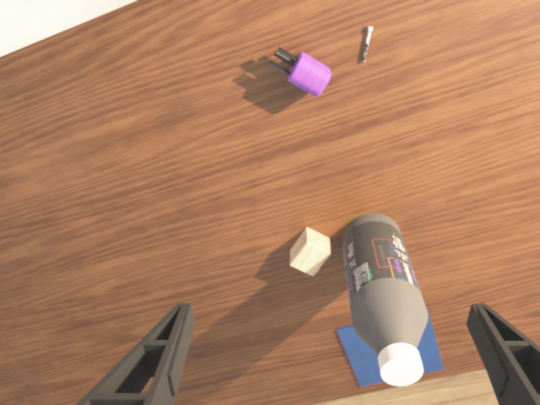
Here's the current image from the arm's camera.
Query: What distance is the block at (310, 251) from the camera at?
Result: 44.0 cm
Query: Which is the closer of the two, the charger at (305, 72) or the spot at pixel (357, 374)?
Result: the charger at (305, 72)
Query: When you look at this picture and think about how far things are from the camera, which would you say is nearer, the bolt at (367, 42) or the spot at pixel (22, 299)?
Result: the bolt at (367, 42)
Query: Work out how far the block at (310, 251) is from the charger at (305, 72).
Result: 17.5 cm
